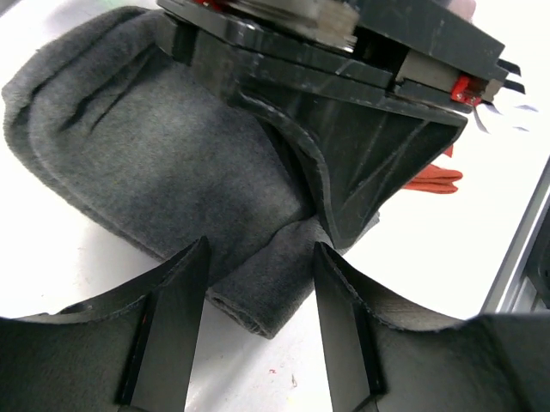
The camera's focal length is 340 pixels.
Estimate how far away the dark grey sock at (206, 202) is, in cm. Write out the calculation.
Physical size ≈ 13.8 cm
Opposite edges: (47, 44), (303, 299)
Size in the image = √((303 - 47)² + (299 - 44)²) = 361 px
Depth = focal length × physical size / size in the image = 340 × 13.8 / 361 = 13.0 cm
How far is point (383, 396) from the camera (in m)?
0.064
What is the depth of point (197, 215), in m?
0.154
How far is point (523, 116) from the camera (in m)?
0.284
